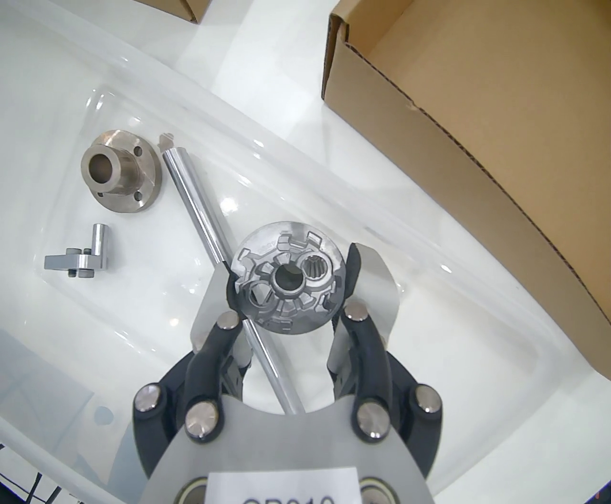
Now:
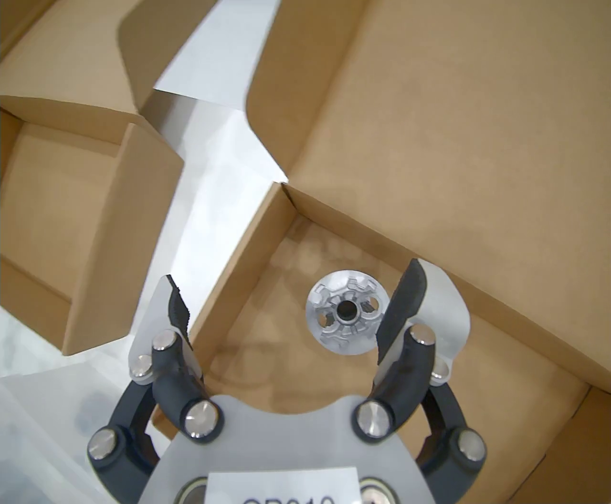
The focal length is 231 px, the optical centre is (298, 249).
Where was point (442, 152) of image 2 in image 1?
out of view
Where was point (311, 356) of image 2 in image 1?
[508, 94]
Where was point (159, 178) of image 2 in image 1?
out of view
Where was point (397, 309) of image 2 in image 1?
on the gripper
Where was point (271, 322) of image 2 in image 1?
[461, 38]
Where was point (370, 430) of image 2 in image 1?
on the gripper
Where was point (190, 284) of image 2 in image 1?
out of view
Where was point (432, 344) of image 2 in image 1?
on the gripper
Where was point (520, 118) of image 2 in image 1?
out of view
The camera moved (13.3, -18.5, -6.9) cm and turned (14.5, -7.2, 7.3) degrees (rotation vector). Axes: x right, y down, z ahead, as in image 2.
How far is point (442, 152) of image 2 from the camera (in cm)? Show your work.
Match in image 1: out of view, so can't triangulate
Depth: about 12.3 cm
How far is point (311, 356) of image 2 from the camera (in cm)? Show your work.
Match in image 1: (508, 94)
Lens distortion: too large to triangulate
Depth: about 21.3 cm
